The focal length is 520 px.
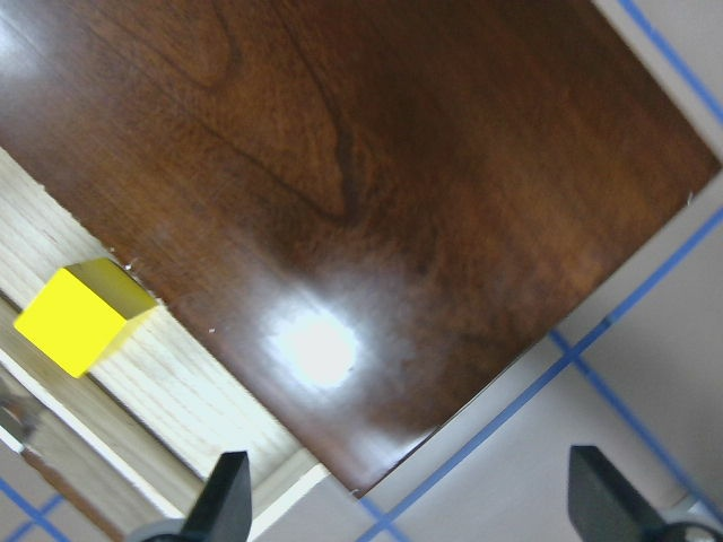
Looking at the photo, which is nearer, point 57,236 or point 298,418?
point 298,418

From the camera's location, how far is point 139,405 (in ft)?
1.592

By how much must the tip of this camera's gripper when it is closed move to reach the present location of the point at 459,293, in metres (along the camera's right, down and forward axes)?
(0.037, -0.046, 0.117)

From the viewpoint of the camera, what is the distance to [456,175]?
270mm

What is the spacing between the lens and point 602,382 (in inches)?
19.99

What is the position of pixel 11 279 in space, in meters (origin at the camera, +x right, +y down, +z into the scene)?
(-0.321, 0.009, 0.472)

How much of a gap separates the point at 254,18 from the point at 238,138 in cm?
5.9

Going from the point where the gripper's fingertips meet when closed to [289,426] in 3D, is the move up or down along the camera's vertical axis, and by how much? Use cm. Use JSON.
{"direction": "down", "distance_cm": 2.7}

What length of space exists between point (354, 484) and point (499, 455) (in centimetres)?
27.1

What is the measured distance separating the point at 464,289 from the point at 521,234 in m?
0.041

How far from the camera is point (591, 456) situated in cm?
13.5

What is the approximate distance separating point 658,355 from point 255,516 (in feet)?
1.304

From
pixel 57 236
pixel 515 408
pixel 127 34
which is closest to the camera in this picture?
pixel 127 34

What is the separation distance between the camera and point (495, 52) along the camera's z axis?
0.262m

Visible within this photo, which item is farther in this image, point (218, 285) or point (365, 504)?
point (365, 504)

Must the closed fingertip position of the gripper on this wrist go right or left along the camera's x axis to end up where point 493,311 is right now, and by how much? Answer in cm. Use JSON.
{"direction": "right", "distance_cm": 5.6}

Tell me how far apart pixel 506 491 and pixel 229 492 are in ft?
1.512

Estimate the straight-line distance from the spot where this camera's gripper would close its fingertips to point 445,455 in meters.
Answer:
0.379

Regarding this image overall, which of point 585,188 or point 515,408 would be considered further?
point 515,408

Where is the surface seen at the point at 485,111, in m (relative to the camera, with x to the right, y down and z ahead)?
(0.060, -0.081, 0.266)

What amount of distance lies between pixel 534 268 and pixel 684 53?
1.125 feet

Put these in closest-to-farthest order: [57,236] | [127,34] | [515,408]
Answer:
[127,34] < [57,236] < [515,408]

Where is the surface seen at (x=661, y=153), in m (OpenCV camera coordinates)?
(0.152, -0.061, 0.270)

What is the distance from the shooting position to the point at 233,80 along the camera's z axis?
262 mm

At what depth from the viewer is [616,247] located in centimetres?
27.5

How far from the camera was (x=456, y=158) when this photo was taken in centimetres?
26.9

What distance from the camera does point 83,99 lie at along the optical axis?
262 millimetres
